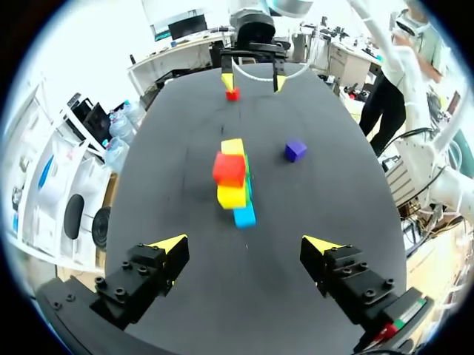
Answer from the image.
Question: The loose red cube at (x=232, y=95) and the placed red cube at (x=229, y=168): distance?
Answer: 33.8 cm

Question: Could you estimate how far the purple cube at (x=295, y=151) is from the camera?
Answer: 27.9 cm

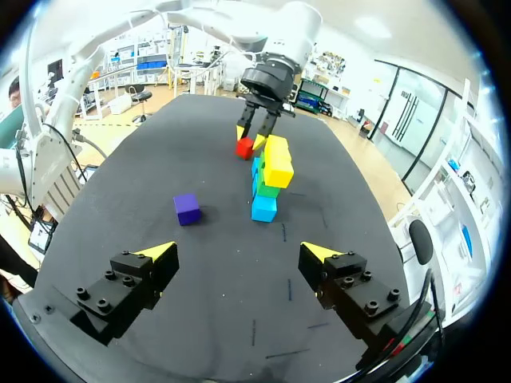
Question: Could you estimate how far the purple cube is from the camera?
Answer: 20.9 cm

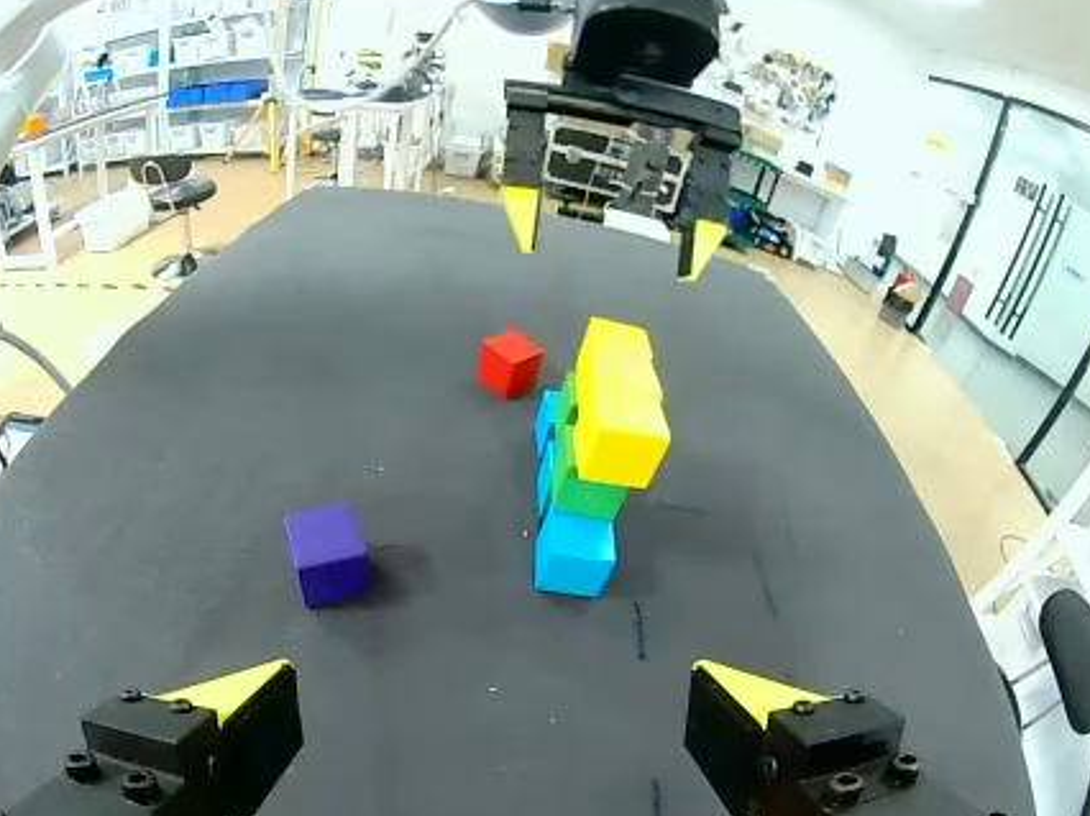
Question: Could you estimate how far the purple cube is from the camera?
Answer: 20.9 cm

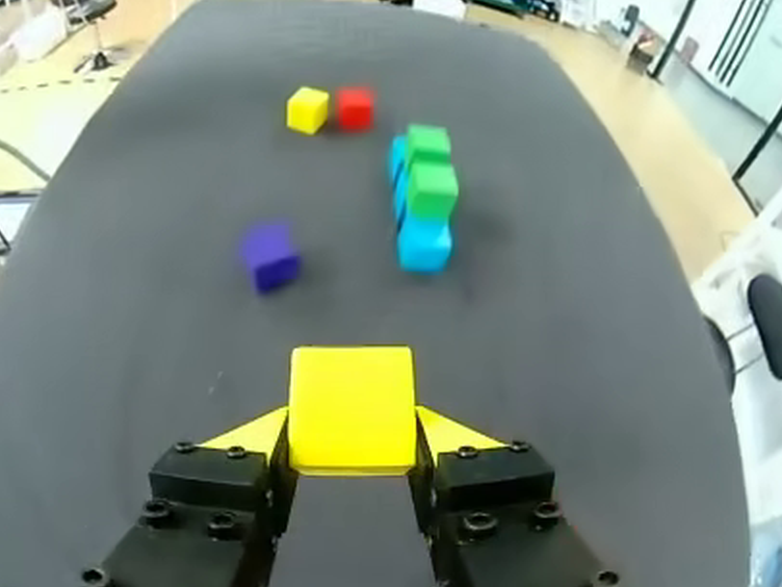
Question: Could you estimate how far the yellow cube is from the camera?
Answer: 9.0 cm

